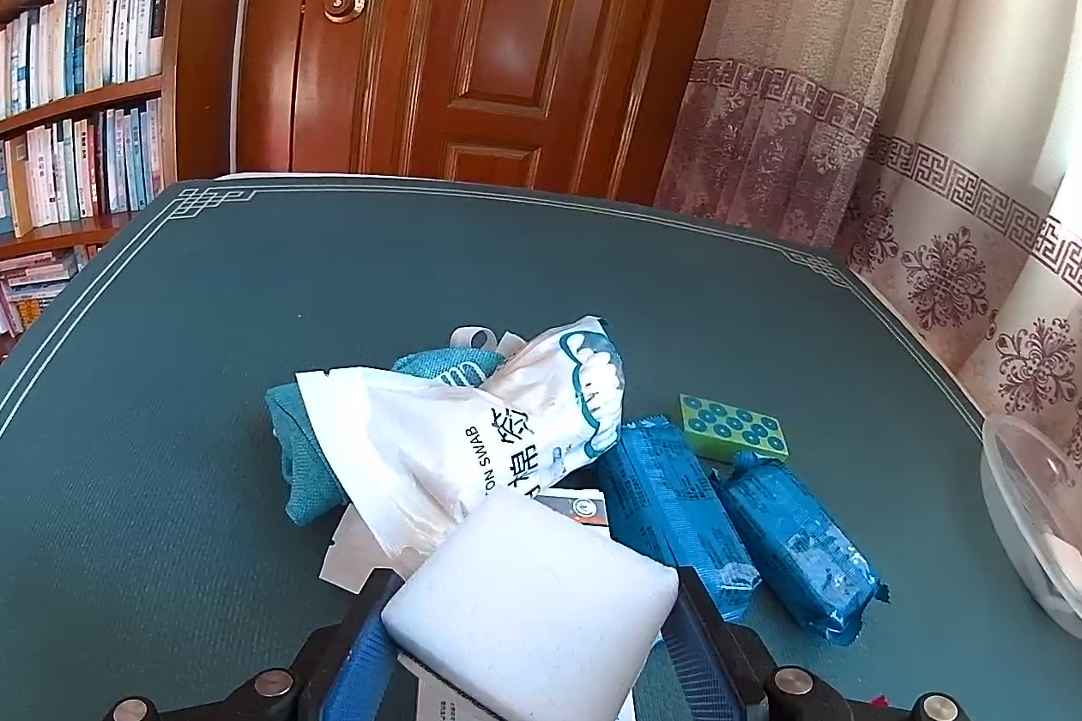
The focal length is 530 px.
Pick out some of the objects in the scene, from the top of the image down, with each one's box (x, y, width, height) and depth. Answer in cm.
1. teal cloth: [265, 348, 240, 177]; 16.4 cm
2. green sponge: [680, 395, 109, 68]; 25.0 cm
3. blue wrapped snack: [595, 416, 164, 205]; 19.8 cm
4. blue wrapped snack: [716, 453, 173, 192]; 18.7 cm

